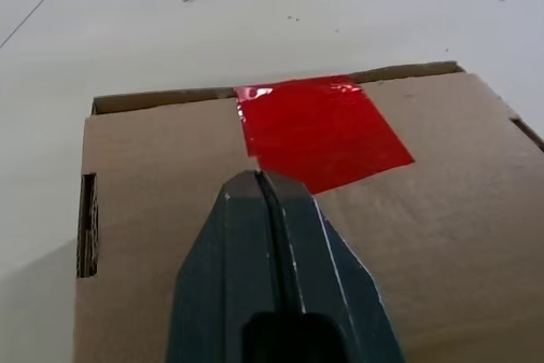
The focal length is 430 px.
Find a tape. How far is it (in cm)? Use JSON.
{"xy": [319, 130], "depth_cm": 12.8}
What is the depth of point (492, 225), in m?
0.10
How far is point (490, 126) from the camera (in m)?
0.13
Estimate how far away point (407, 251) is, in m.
0.10
